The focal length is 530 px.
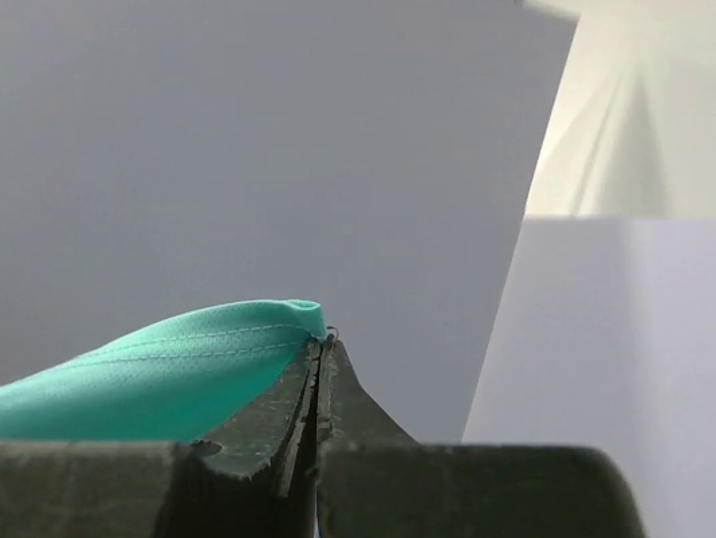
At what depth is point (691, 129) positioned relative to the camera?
0.749 meters

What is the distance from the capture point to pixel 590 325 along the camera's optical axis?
2.379 feet

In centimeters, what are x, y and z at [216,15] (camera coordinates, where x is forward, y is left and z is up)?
(81.2, 21.8, 39.0)

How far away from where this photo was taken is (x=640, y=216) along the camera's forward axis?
2.331ft

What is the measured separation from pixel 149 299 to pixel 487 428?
583 mm

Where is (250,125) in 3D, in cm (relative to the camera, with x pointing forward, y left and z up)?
(83.2, 17.1, 22.6)

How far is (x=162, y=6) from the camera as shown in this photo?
80.5cm

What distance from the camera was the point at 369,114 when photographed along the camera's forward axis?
84.3 cm

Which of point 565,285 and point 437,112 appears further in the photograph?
point 437,112

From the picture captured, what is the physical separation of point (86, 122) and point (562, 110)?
847 mm

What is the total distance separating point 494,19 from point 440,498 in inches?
36.70

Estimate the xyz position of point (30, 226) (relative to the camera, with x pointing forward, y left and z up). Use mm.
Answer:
(805, 513, 67)

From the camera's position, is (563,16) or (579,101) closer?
(563,16)

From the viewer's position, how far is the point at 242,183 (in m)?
0.836

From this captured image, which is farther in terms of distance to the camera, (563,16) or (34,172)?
(563,16)

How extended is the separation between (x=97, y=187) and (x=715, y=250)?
2.779 feet

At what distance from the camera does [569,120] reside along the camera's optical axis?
1.002m

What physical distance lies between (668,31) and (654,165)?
0.794 ft

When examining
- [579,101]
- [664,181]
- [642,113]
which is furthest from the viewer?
[579,101]

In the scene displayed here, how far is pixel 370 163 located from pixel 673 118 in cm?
44.7

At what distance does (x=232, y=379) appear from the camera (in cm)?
13.5

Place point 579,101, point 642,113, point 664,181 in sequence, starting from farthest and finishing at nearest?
point 579,101 → point 642,113 → point 664,181

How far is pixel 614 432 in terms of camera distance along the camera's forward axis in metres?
0.642
